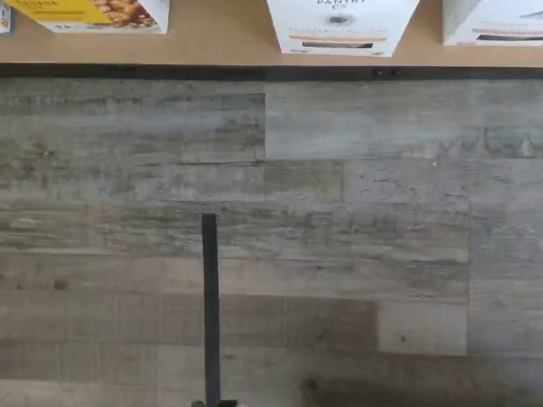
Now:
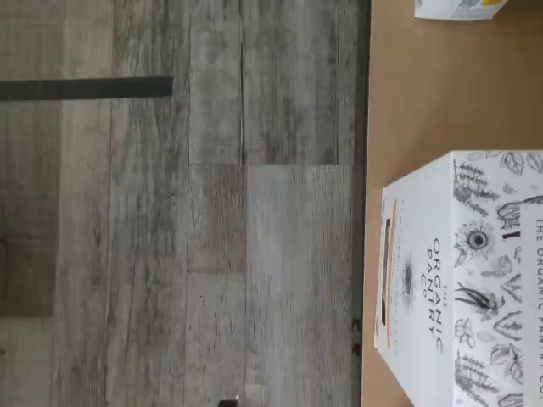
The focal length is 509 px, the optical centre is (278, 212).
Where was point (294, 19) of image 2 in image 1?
out of view
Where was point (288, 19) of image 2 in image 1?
out of view
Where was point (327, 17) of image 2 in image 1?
out of view
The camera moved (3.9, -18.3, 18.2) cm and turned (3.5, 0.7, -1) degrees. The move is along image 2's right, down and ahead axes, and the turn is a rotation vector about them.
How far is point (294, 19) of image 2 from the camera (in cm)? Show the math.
In image 1: out of view, so can't triangulate
Estimated depth ≈ 50.0 cm
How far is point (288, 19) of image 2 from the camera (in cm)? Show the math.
In image 1: out of view, so can't triangulate
Estimated depth ≈ 50.0 cm
